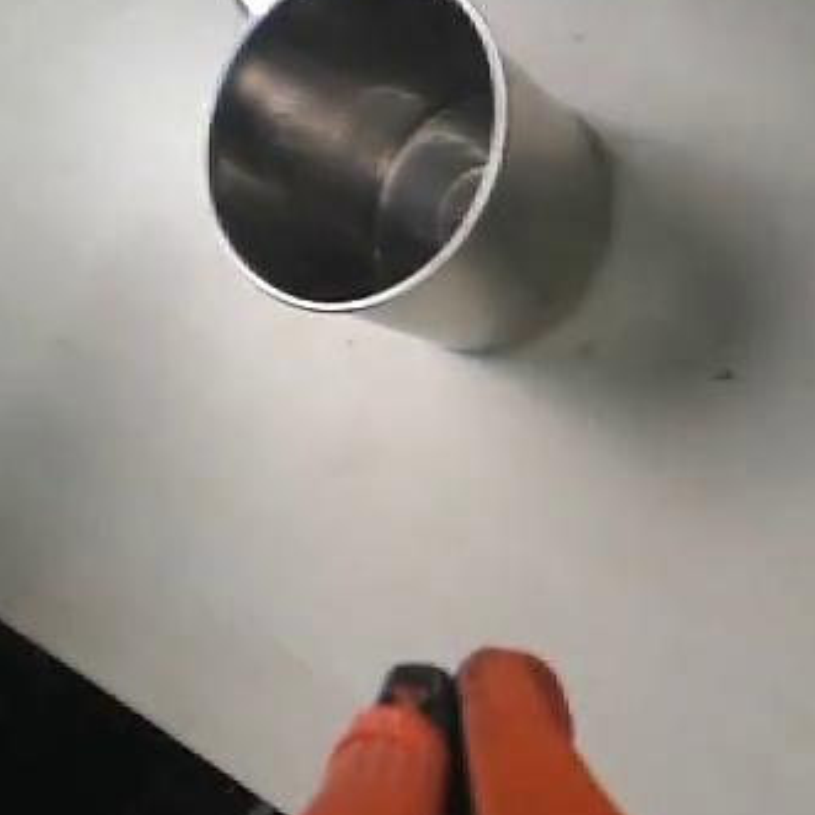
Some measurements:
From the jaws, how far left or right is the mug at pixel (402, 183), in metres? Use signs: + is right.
-0.016
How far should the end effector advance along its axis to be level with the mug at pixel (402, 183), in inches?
10.8
